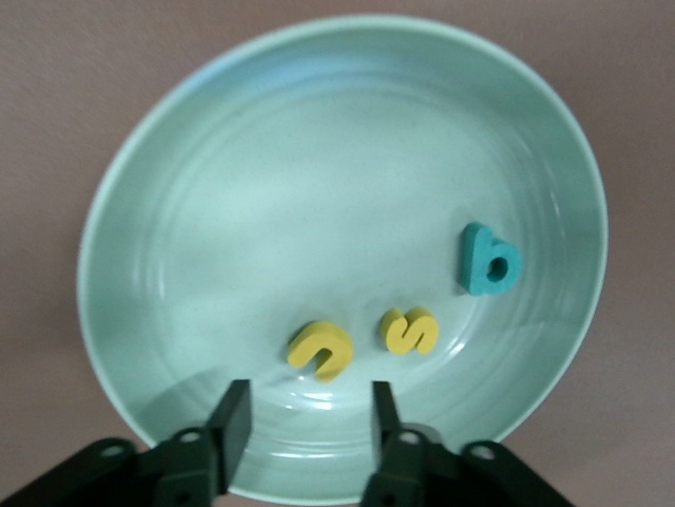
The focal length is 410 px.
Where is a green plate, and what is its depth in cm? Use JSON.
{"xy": [317, 160], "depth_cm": 15.0}
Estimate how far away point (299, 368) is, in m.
0.180
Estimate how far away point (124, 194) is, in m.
0.131
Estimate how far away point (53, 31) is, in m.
0.125
